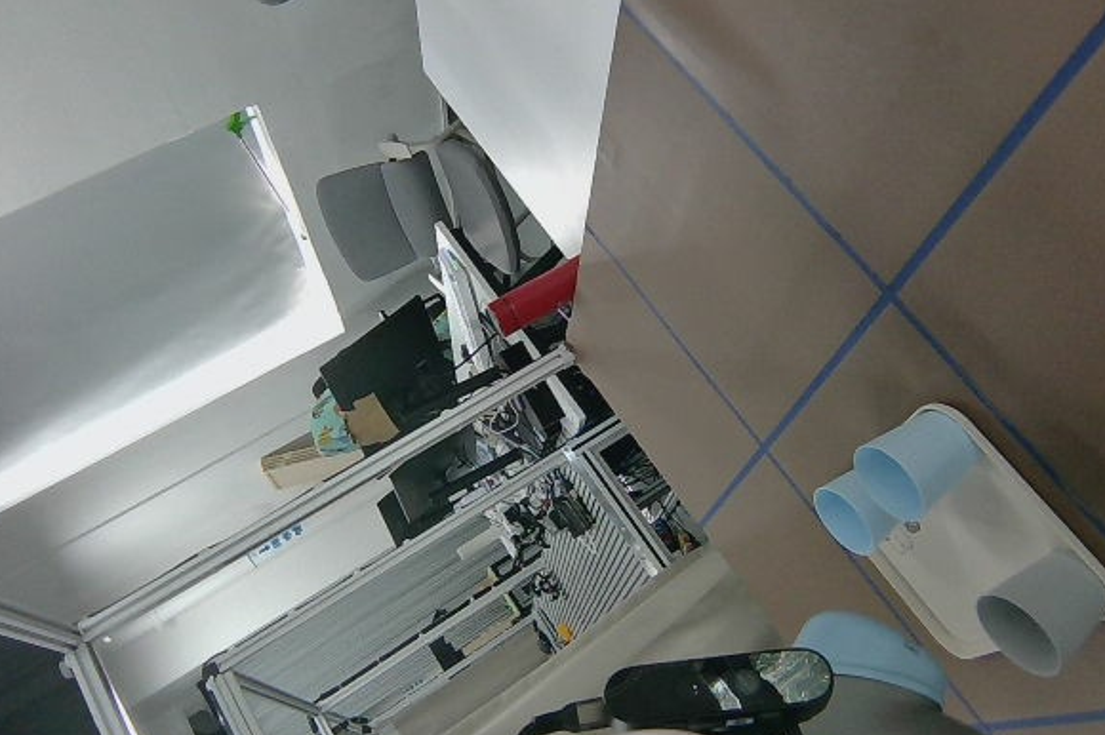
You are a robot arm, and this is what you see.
Depth reading at the blue cup at pixel (919, 461)? [mm] Tell me briefly.
It's about 728 millimeters away.
Tell me how long the blue cup at pixel (919, 461) is, end to end. [mm] Tell me briefly.
About 95 millimeters.
